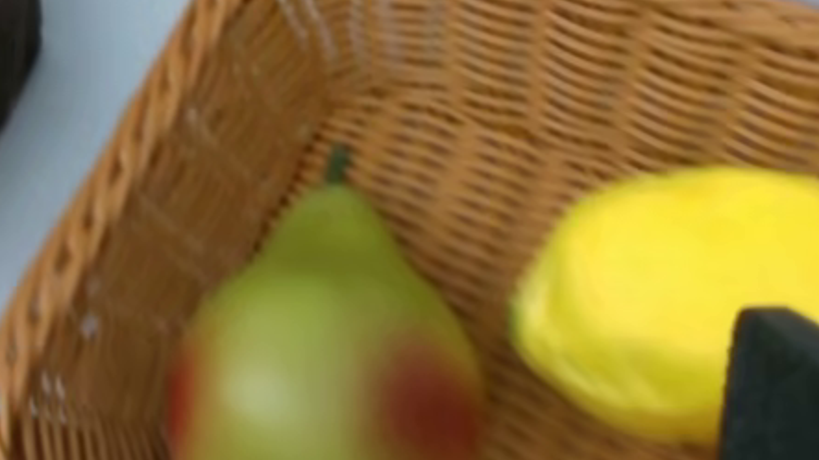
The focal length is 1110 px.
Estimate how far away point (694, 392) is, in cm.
23.6
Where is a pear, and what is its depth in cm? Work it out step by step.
Location: (328, 359)
Edge pixels: (180, 351), (474, 351)
Size in the image = 474 − 180 = 294 px
Actual size ≈ 6.5 cm
Depth = focal length × actual size / size in the image = 1110 × 6.5 / 294 = 24.5 cm
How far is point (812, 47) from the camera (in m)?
0.27
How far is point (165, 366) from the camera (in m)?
0.29
